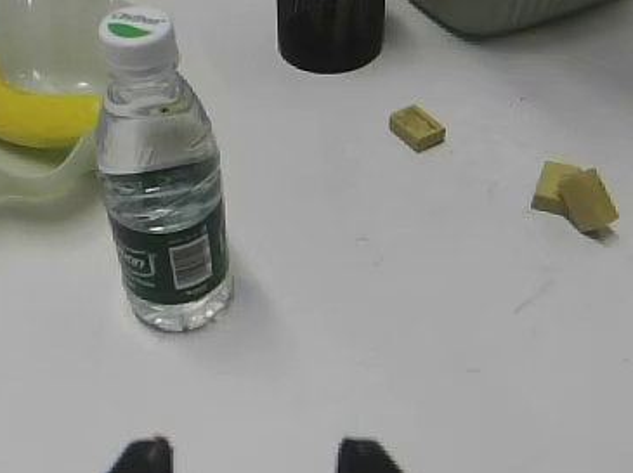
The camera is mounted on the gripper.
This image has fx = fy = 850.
the bottle at column 155, row 139 span across - 5 cm
range the banana at column 32, row 120 to the small yellow block at column 410, row 122 - 24 cm
the small yellow block at column 410, row 122 camera depth - 55 cm
estimated depth of the banana at column 32, row 120 - 54 cm
distance camera to the bottle at column 155, row 139 - 37 cm
